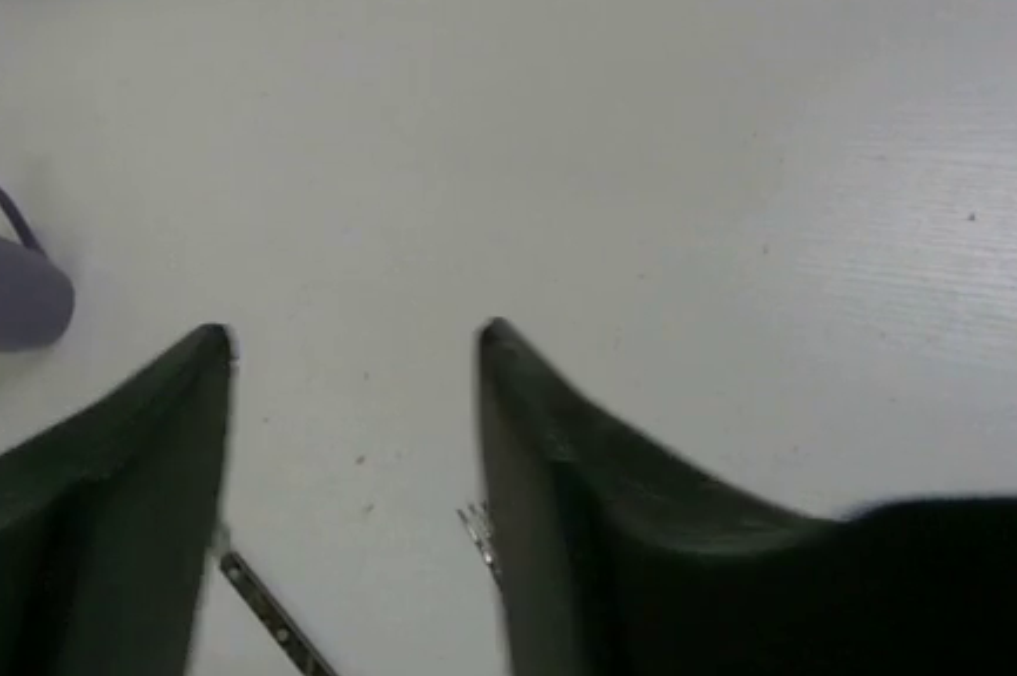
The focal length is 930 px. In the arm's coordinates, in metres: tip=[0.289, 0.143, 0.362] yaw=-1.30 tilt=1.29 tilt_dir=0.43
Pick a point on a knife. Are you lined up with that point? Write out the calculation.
Knife: at (236, 571)
Where the gripper would land, going straight down: (736, 487)
Offset right in the picture ≈ -0.280 m
Offset up in the picture ≈ -0.031 m
Picture right, in the arm's axes = (cos(yaw), sin(yaw)) = (cos(-1.30), sin(-1.30)) = (0.267, -0.964)
Picture up, in the arm's axes = (-sin(yaw), cos(yaw)) = (0.964, 0.267)
Move = offset right × picture right + offset up × picture up = -0.280 × (0.267, -0.964) + (-0.031) × (0.964, 0.267) = (-0.105, 0.262) m
New position = tip + move = (0.289, 0.143) + (-0.105, 0.262) = (0.184, 0.405) m
Length of the move = √((-0.105)² + 0.262²) = 0.282 m
Lined up (within 0.02 m)? 0.282 ≥ 0.02, so no
